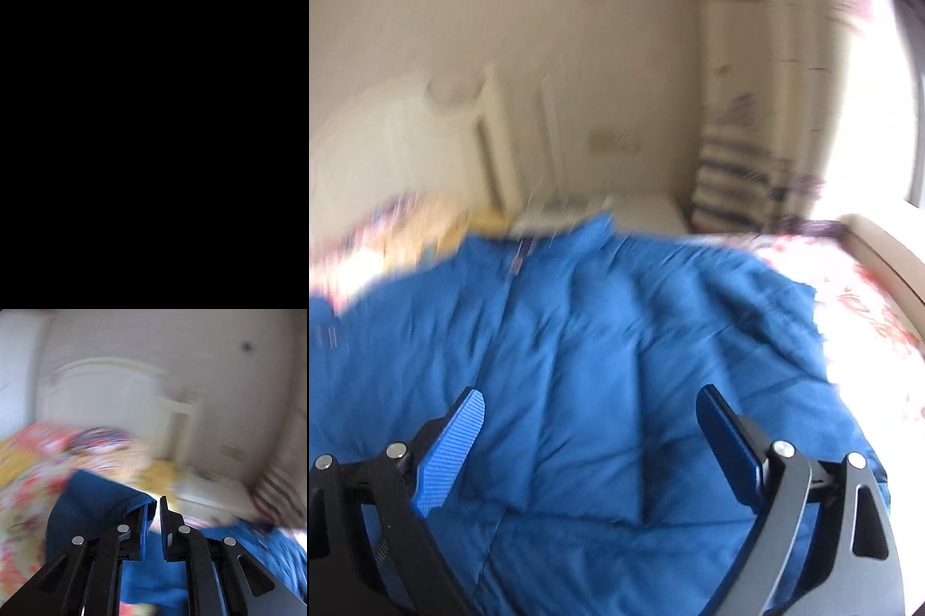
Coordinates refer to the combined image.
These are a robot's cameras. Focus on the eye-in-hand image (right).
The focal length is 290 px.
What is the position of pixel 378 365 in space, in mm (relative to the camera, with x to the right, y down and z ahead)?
(-226, 55, 207)

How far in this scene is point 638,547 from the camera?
99mm

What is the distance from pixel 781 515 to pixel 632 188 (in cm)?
105.5

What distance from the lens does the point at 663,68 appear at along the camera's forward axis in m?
0.712

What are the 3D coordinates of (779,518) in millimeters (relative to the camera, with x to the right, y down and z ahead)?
(37, 45, 44)

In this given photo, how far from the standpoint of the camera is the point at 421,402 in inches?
6.91

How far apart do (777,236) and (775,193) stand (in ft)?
0.712

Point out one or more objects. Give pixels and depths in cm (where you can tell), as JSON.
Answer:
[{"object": "large blue padded jacket", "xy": [592, 342], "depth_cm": 21.1}, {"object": "striped cloth", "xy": [733, 190], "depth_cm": 65.2}, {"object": "floral cover", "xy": [900, 331]}]

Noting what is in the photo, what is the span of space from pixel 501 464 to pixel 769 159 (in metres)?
0.670

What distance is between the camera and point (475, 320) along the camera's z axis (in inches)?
9.69

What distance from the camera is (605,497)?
0.398 ft

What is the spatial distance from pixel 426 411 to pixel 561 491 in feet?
0.390

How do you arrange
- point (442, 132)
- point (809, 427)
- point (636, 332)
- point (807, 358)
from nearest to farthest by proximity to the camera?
point (809, 427)
point (807, 358)
point (636, 332)
point (442, 132)

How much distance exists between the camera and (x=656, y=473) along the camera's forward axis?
12.6 centimetres

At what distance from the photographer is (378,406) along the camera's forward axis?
0.171 m

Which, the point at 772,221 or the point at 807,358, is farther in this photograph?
the point at 772,221

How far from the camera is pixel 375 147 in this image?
2.515 feet

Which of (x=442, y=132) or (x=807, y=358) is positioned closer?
(x=807, y=358)
